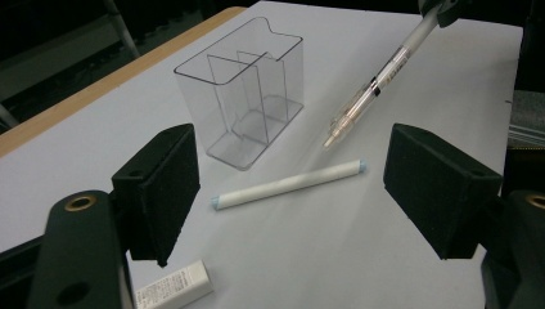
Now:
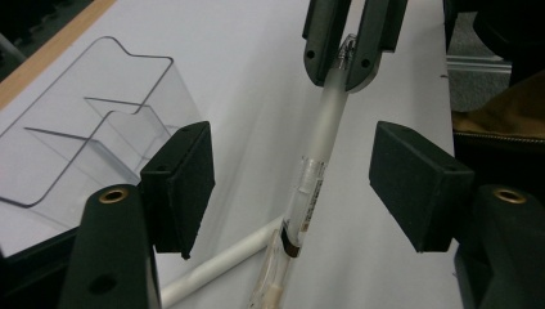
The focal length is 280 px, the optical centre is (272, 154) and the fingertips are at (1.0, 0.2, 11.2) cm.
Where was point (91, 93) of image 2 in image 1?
[243, 49]
